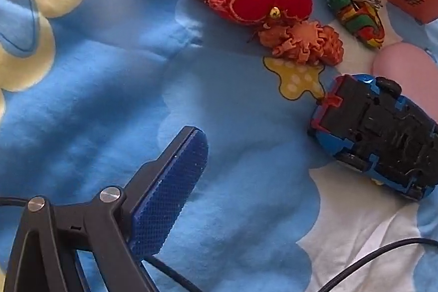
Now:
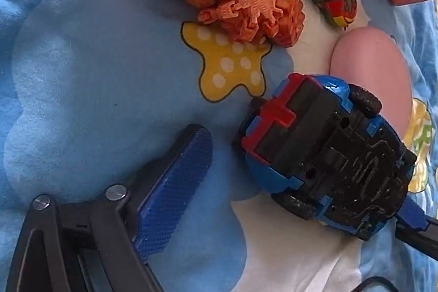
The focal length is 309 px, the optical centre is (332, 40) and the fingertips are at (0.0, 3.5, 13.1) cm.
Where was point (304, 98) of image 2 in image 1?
[346, 88]
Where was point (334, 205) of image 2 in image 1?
[381, 162]
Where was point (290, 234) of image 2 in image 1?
[355, 192]
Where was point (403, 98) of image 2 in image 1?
out of view
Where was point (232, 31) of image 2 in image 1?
[295, 58]
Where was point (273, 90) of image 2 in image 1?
[327, 90]
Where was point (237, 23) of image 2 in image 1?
[297, 52]
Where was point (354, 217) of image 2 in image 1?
[402, 176]
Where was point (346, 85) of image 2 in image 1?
[374, 78]
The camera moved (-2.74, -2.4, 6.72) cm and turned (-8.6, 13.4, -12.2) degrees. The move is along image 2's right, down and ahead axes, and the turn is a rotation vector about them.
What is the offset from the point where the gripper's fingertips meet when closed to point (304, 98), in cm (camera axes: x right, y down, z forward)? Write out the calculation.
Match in image 1: (346, 88)
Lens distortion: small
With the camera's turn undone = (346, 88) rotated by (8.6, -13.4, 12.2) degrees = (268, 36)
Parallax in y = 36 - 98 = -62 px
Pixels from centre = 36 - 40 = -4 px
Depth = (focal length * move down - pixels from centre * move ahead) / parallax = (309 * (-2.4) - (-4) * 6.72) / (-62) = (-741.6 - (-26.88)) / (-62) = -714.72 / (-62) = 11.5 cm
Right of the camera = (x - centre x) * depth / focal length = (304 - 332) * 11.5 / 309 = -1.0 cm
Down from the camera = (y - centre y) * depth / focal length = (98 - 40) * 11.5 / 309 = 2.2 cm
From the fingertips = (right, down, depth) - fingertips = (-1.0, 2.2, 11.5) - (0.0, 3.5, 13.1) = (-1.0, -1.3, -1.6) cm
Between the fingers? maybe
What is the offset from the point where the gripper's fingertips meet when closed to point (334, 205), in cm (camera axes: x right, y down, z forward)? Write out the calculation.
Match in image 1: (381, 162)
Lens distortion: noticeable, but triangulation still works here
With the camera's turn undone = (381, 162) rotated by (8.6, -13.4, 12.2) degrees = (287, 111)
Parallax in y = 111 - 205 = -94 px
Pixels from centre = 111 - 40 = 71 px
Depth = (focal length * move down - pixels from centre * move ahead) / parallax = (309 * (-2.4) - 71 * 6.72) / (-94) = (-741.6 - 477.12) / (-94) = -1218.72 / (-94) = 13.0 cm
Right of the camera: about 0.1 cm
Down from the camera: about 7.7 cm
From the fingertips = (right, down, depth) - fingertips = (0.1, 7.7, 13.0) - (0.0, 3.5, 13.1) = (0.1, 4.2, -0.1) cm
Between the fingers? no
